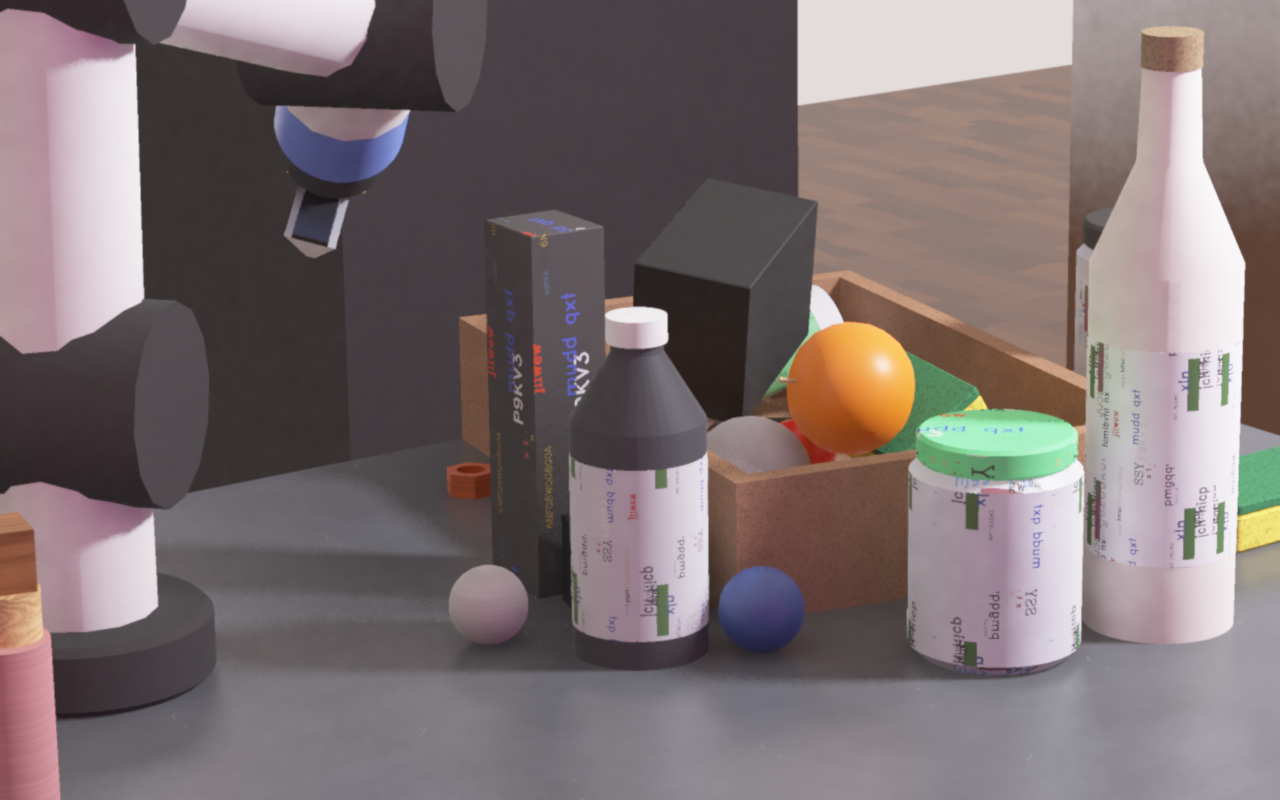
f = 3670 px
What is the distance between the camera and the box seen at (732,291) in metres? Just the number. 2.02
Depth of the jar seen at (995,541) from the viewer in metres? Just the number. 1.76
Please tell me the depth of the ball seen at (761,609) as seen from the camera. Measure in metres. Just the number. 1.80
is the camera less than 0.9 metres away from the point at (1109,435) No
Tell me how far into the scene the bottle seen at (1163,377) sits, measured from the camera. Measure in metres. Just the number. 1.79
